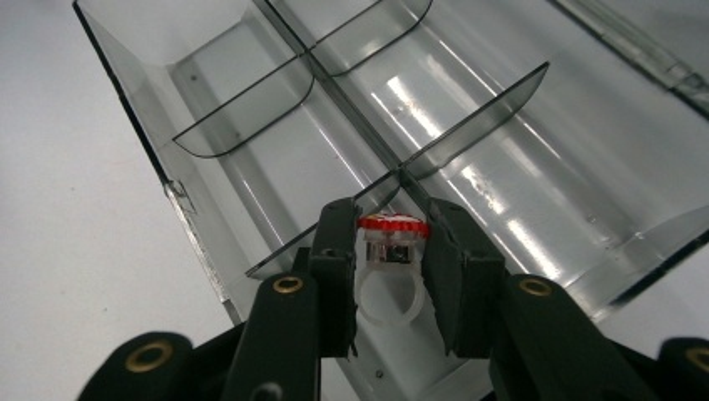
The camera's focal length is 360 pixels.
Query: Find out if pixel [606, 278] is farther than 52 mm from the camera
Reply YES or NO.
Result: YES
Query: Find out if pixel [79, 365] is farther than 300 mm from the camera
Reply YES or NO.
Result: NO
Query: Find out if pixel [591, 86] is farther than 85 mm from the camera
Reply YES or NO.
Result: YES
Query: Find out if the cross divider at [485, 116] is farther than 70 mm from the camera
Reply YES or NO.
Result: YES
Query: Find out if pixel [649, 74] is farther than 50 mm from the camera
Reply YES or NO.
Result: YES
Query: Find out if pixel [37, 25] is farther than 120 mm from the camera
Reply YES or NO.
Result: YES
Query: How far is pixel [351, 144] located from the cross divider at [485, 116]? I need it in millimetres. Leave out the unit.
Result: 52
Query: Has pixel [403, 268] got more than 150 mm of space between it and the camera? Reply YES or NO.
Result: NO
